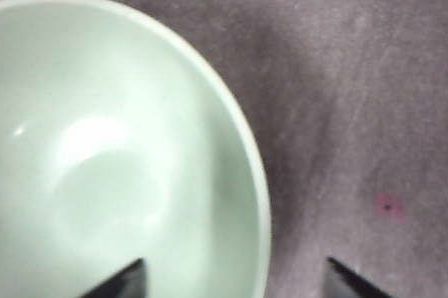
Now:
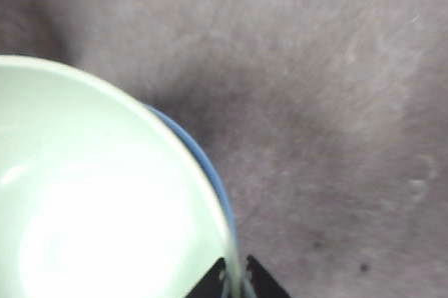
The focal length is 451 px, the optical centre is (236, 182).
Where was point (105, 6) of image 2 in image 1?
out of view
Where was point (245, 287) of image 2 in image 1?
on the gripper
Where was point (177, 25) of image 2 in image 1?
out of view
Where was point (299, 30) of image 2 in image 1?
out of view
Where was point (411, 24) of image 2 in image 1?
out of view
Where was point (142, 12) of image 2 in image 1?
out of view
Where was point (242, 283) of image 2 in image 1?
on the gripper
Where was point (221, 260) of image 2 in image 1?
on the gripper
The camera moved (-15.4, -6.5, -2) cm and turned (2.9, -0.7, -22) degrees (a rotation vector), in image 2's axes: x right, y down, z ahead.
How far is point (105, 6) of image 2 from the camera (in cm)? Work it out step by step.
Match in image 1: out of view, so can't triangulate
Estimated depth: about 25.9 cm
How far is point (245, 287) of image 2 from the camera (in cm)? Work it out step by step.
Match in image 1: it moves with the camera, so can't triangulate
Estimated depth: about 11.0 cm
